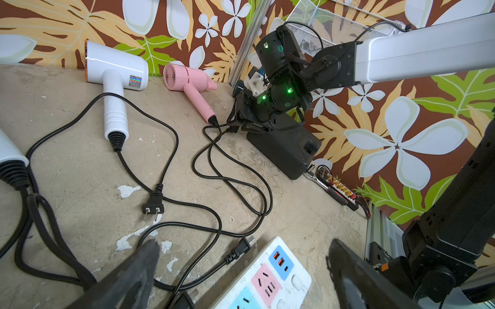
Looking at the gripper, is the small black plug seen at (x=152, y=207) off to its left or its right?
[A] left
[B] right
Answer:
A
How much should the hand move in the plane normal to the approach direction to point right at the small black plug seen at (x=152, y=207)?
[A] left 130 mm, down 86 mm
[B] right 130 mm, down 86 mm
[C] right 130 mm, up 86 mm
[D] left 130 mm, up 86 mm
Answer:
A
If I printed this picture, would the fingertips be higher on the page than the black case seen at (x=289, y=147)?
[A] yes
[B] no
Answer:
B
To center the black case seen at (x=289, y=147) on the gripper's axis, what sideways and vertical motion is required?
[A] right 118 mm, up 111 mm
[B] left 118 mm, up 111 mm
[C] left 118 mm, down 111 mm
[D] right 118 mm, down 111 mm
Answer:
D
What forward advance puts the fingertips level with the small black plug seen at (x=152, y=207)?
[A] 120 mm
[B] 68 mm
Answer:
A
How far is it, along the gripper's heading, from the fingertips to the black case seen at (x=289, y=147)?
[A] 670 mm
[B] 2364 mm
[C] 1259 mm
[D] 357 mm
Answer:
D
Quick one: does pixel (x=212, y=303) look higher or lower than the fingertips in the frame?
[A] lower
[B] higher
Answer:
A
